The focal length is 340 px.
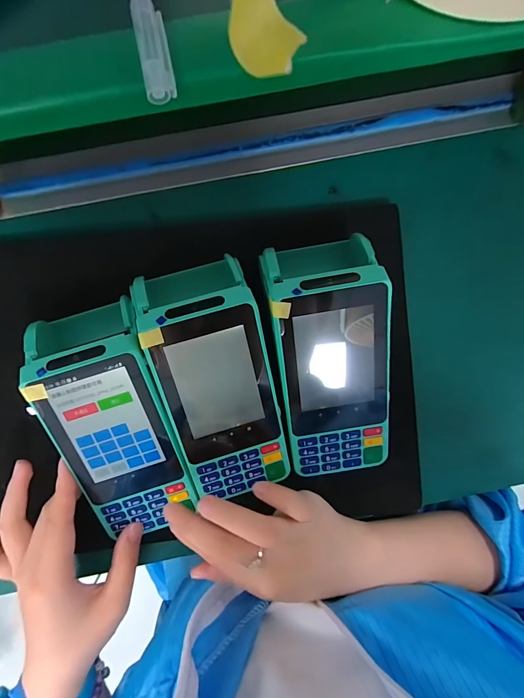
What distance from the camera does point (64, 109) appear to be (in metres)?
0.173

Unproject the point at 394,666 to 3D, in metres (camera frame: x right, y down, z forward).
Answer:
(0.070, 0.170, 0.177)

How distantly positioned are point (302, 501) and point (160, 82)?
233mm

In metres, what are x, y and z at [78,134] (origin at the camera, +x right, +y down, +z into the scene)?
(-0.145, -0.167, 0.271)

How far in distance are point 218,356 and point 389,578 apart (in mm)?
193

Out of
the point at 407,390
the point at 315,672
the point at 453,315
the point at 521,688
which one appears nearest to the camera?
the point at 521,688

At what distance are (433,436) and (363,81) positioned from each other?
648 mm

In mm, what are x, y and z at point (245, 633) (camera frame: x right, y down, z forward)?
(-12, 198, 224)

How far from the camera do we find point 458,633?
19.3cm

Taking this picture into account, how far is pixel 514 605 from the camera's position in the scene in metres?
0.252

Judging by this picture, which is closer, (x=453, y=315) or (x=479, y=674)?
(x=479, y=674)

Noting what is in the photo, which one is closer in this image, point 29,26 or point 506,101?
point 29,26

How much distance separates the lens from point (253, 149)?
0.279 meters

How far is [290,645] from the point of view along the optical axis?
209 mm

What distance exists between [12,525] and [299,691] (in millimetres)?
206

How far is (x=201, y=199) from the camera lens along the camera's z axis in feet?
0.904

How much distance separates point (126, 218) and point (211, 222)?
67 mm

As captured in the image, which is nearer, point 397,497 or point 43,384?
point 43,384

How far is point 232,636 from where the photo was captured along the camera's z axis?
22.0cm

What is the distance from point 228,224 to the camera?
0.914 ft

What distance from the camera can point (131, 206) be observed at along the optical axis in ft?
0.890

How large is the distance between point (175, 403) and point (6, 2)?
0.223 m

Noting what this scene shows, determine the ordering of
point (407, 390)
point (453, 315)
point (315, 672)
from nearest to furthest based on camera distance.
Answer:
point (315, 672)
point (407, 390)
point (453, 315)
